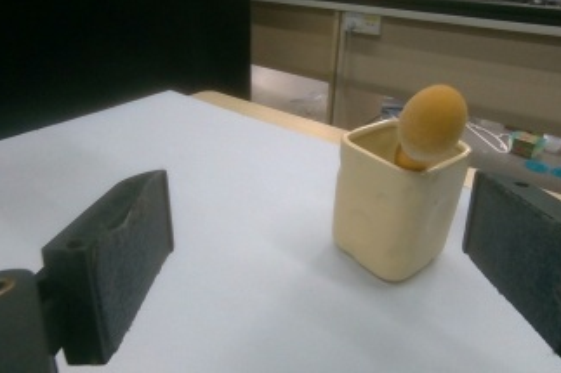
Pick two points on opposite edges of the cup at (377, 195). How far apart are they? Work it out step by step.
Actual span ≈ 9.4 cm
Opposite edges: (337, 183), (450, 218)
Span in pixels = √((450 - 337)² + (218 - 183)²) = 118 px
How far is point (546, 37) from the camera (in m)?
1.286
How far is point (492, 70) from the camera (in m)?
1.428
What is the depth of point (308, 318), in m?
0.281
